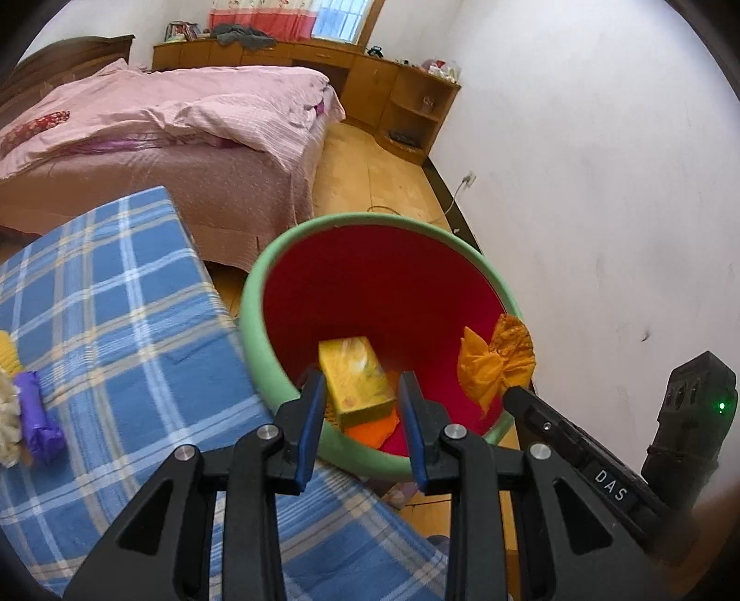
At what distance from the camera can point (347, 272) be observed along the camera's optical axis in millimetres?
304

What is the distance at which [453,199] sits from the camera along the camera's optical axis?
5.317 ft

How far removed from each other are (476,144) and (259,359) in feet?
5.712

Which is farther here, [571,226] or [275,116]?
[571,226]

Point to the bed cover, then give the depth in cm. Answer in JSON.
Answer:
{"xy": [185, 110], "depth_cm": 47.7}

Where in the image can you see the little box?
(356, 379)

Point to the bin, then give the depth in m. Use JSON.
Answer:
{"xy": [259, 295], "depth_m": 0.172}

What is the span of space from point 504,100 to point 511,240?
0.849m

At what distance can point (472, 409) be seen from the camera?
248 mm

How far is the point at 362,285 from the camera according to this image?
32.5 centimetres

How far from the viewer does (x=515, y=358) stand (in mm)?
168

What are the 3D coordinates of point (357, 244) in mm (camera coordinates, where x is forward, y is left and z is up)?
(285, 9, 62)

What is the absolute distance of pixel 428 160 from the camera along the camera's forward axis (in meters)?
2.062

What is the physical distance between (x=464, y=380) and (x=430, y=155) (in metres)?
2.318

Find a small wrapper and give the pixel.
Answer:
(39, 411)

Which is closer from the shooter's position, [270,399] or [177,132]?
[270,399]

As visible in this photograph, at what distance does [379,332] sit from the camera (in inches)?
14.99

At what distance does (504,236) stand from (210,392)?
1.265 metres

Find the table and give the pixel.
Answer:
(115, 295)

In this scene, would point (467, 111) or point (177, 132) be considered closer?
point (177, 132)

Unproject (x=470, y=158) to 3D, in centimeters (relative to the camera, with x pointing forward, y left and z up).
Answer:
(145.5, -62.0, 87.6)

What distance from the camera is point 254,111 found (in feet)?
1.761
